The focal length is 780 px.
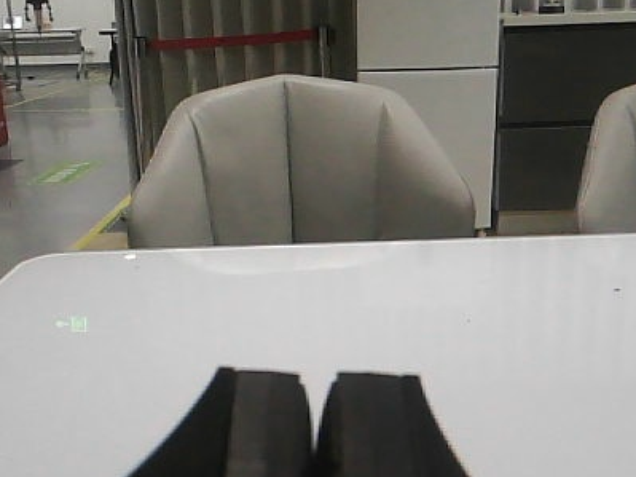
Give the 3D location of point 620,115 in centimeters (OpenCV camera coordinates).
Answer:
(42.0, -17.0, 109.1)

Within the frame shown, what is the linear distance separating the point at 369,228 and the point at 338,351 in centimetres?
55.8

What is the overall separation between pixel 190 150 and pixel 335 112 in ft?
0.75

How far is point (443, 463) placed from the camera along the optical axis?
93 mm

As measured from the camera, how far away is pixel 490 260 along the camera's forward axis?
2.768 feet

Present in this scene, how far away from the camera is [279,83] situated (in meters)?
1.22

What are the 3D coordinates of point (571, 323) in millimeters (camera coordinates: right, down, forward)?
(219, 73, 675)

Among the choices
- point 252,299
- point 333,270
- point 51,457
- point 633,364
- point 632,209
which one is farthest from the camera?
point 632,209

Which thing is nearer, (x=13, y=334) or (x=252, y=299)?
(x=13, y=334)

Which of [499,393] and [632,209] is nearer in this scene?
[499,393]

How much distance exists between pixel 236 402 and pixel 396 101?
113.5 centimetres

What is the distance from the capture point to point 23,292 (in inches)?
31.39

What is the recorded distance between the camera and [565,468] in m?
0.47

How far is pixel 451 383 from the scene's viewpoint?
0.58 metres

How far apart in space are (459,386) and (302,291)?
0.25 m

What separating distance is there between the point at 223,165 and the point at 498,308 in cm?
57.2

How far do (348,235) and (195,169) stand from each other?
249 millimetres

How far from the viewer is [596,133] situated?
1.09 m

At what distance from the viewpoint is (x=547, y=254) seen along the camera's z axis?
2.821 ft

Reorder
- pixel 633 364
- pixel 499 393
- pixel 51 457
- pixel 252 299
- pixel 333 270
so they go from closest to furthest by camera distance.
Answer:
pixel 51 457 → pixel 499 393 → pixel 633 364 → pixel 252 299 → pixel 333 270

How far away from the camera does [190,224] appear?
1.10 meters

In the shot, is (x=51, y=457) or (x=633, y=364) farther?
(x=633, y=364)

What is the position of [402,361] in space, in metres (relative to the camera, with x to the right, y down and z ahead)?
(0.067, 0.097, 0.615)
